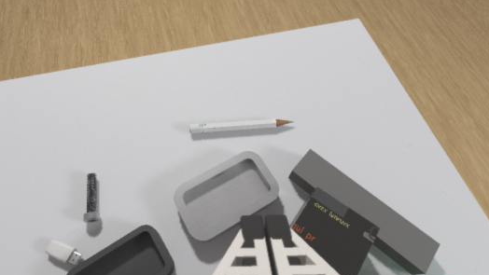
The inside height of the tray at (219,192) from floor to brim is 0.8 cm.
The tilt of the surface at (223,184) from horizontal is 0 degrees.
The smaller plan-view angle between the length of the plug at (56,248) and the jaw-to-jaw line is 22 degrees.
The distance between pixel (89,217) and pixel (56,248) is 3.2 cm.
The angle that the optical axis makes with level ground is 63 degrees.
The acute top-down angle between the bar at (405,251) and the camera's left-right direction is 40 degrees.
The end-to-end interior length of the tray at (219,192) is 6.9 cm.
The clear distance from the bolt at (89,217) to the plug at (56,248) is 1.9 cm.
